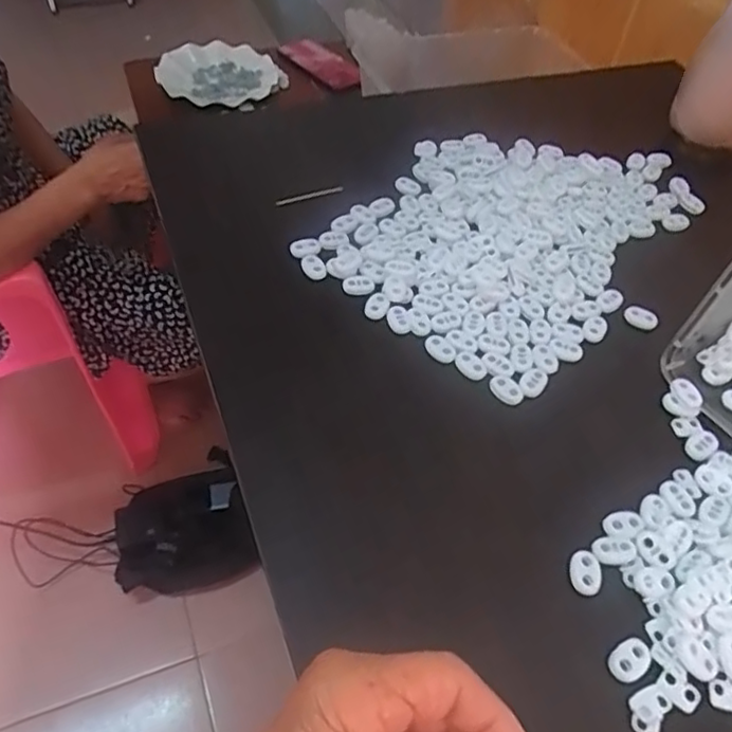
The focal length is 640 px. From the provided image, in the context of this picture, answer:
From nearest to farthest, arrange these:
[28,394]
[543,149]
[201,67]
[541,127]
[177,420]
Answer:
[543,149]
[541,127]
[201,67]
[177,420]
[28,394]

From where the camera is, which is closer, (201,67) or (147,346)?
(147,346)

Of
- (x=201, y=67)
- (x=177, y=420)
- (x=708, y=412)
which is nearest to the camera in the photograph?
(x=708, y=412)

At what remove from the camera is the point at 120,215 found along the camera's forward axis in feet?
3.42

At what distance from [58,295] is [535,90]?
67.4 centimetres

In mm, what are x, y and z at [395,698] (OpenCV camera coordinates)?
(10, 112, 215)

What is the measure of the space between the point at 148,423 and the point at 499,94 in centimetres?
76.3

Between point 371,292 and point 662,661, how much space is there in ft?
0.92

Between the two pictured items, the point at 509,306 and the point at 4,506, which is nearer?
the point at 509,306

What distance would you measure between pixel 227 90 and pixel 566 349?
81.1 cm

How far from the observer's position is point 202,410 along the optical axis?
1.23 metres

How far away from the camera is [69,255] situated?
90.2cm

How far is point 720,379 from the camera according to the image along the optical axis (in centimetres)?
41.9

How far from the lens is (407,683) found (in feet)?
0.72

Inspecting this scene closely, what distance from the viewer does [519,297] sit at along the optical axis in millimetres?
456

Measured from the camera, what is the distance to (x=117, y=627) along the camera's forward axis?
42.63 inches

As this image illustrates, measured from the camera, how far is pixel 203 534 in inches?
41.98

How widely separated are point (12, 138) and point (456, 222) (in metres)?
0.72

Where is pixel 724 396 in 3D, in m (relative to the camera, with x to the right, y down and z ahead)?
(0.231, 0.019, 0.413)

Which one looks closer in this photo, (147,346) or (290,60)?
(147,346)

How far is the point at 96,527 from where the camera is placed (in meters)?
1.07

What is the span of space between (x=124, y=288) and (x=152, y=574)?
45.9cm

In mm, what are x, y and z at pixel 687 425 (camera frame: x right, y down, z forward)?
(201, 37, 400)
